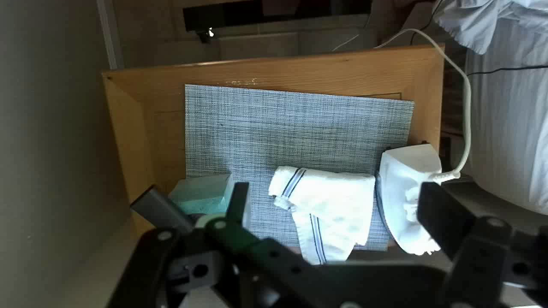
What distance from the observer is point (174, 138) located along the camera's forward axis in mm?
624

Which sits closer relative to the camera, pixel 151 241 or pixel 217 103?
pixel 151 241

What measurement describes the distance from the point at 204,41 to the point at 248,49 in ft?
0.61

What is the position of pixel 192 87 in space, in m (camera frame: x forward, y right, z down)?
(0.598, -0.159, -0.130)

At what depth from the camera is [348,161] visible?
0.65 m

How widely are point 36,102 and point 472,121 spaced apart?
3.767 ft

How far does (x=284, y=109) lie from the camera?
0.61 m

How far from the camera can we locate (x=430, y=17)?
0.99m

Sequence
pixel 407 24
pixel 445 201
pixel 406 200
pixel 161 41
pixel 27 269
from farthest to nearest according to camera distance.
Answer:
pixel 161 41, pixel 407 24, pixel 27 269, pixel 406 200, pixel 445 201

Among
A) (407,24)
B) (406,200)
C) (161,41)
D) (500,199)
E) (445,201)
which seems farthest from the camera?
(161,41)

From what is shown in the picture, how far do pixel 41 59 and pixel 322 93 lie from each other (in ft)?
2.33

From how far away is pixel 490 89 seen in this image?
800 mm

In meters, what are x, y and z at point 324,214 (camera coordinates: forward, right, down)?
(0.643, 0.100, 0.120)

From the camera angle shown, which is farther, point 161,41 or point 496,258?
point 161,41

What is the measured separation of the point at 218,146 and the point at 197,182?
0.272 ft

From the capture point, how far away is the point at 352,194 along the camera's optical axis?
62.1cm

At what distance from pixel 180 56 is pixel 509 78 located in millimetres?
1139

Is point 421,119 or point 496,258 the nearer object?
point 496,258

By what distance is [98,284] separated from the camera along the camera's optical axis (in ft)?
2.66

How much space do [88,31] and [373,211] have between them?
100.9 cm

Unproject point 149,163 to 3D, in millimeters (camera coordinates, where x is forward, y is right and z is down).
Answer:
(635, -255, 15)

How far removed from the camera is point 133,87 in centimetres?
59.7

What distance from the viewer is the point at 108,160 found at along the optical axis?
1.06 metres
